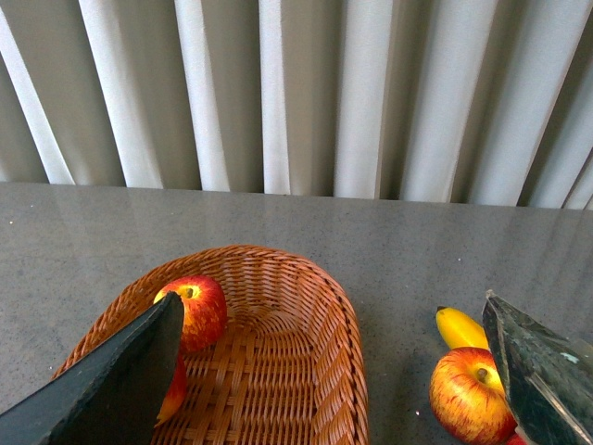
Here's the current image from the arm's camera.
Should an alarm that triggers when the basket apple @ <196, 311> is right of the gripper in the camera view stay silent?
Yes
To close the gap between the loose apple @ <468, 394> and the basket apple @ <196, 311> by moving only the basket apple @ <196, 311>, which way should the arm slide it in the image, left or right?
Right
